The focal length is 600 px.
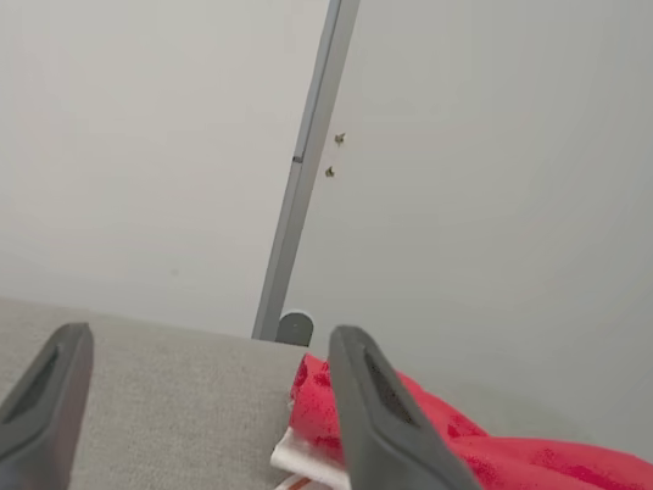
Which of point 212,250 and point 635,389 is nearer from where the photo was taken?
point 212,250

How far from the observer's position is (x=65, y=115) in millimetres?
572

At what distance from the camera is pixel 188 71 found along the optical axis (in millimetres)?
580

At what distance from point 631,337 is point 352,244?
39.6cm

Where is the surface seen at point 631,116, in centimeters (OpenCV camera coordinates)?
(33.2, -14.1, 74.9)

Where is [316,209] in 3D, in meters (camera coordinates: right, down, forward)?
(-0.015, -0.042, 0.718)

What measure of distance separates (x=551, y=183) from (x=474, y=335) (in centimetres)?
20.7

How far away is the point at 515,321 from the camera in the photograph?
0.817 metres

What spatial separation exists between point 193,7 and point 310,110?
0.495 feet

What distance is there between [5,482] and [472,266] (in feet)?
2.436

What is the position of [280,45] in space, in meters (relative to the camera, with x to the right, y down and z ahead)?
(-0.046, -0.191, 0.590)

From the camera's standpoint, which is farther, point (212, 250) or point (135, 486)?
point (212, 250)

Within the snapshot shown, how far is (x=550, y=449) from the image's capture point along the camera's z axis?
356 mm

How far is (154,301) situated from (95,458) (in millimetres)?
383

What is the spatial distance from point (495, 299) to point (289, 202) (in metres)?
0.307

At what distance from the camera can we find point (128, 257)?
25.08 inches

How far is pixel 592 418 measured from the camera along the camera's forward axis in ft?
2.930

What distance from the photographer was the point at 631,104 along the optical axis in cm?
74.4

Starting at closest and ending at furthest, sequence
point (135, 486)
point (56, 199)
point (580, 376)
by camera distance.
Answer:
point (135, 486) < point (56, 199) < point (580, 376)

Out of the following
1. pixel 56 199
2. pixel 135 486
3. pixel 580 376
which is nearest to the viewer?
pixel 135 486

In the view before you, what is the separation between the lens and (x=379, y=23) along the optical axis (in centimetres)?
65.6

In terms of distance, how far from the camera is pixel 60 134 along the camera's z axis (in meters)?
0.578

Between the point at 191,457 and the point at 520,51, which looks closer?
the point at 191,457
